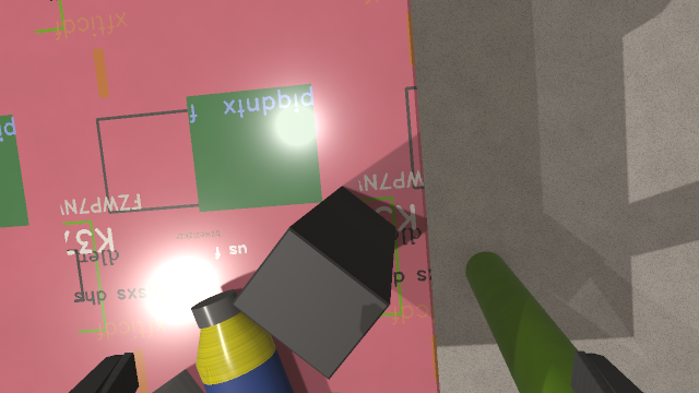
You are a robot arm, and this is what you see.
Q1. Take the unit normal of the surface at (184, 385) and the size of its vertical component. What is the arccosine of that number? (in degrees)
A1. Approx. 90°.

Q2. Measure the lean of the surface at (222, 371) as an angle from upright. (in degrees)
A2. Approx. 88°.

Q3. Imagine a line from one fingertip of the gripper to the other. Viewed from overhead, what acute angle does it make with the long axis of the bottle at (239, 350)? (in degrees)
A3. Approx. 69°.

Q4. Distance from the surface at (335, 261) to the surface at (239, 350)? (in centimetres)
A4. Approx. 16.5 centimeters.

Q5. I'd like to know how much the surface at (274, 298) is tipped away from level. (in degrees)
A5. Approx. 0°.

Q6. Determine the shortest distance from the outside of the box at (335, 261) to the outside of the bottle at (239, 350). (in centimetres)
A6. Approx. 5.9 centimeters.

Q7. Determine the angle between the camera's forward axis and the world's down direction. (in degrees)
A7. Approx. 8°.

